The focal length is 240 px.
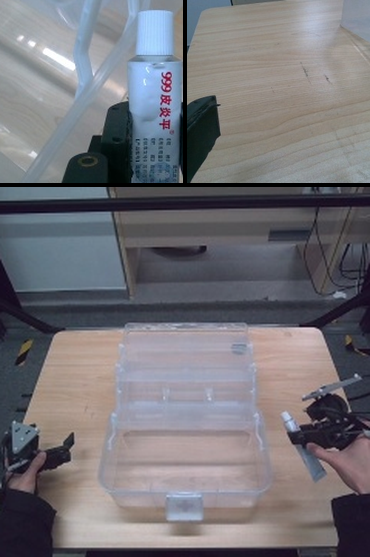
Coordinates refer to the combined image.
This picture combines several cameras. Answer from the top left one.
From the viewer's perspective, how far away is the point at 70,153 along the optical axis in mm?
248

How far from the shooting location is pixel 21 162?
25.7 centimetres

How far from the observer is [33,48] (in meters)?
0.292

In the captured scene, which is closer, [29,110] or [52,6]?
[29,110]

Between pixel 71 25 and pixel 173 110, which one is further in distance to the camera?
pixel 71 25

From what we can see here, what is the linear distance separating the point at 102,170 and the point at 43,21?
261mm

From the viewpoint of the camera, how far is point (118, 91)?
254 mm

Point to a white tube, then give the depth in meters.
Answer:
(154, 124), 0.087 meters

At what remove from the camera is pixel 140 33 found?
93 mm

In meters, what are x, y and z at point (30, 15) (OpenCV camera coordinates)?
(-0.069, -0.089, 0.306)

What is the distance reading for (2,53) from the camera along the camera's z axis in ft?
0.982

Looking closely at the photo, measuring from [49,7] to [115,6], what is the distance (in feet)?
0.253

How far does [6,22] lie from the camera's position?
310 millimetres

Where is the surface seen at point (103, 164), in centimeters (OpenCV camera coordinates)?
(0.4, 2.1, 6.9)

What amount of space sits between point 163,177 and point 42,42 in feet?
0.780

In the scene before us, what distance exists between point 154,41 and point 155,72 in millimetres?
13

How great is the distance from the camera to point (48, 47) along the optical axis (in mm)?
288

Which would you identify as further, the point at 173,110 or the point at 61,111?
the point at 61,111
